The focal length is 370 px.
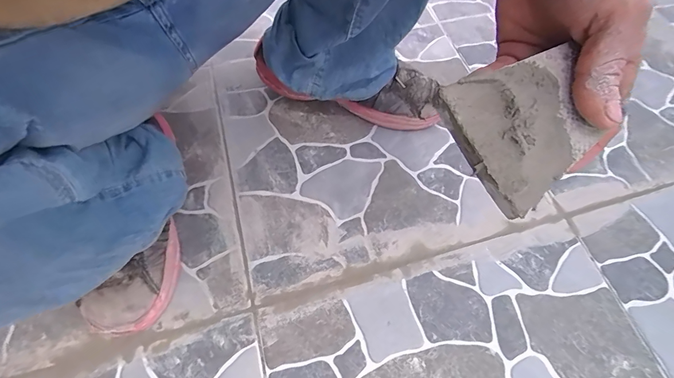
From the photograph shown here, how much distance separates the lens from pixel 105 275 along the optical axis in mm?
300

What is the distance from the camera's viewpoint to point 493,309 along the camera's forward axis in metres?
0.410

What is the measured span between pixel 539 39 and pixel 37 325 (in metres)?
0.546

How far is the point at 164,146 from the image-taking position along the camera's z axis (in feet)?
1.317

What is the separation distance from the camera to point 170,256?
41.9cm

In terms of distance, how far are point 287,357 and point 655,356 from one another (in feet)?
1.297

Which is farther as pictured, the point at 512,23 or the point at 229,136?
the point at 229,136

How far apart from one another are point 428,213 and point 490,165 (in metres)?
0.279

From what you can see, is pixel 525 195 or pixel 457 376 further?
pixel 457 376

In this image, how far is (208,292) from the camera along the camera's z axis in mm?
422

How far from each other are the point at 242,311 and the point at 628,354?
42.3 cm

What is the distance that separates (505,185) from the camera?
0.194 metres

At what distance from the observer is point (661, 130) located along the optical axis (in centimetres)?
55.2

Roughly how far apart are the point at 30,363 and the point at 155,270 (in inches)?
6.03

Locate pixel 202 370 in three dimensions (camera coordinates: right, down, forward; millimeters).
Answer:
(-138, 187, 383)

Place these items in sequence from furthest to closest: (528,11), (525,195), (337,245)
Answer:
(337,245)
(528,11)
(525,195)

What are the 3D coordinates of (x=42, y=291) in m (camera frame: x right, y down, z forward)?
(-0.191, 0.067, 0.246)

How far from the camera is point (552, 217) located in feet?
1.529

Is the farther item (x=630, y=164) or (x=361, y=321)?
(x=630, y=164)

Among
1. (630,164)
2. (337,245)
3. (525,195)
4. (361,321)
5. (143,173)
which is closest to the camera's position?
(525,195)

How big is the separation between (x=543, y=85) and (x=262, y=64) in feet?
1.351

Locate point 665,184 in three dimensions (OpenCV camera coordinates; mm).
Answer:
(457, -6, 493)

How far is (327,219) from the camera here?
467mm
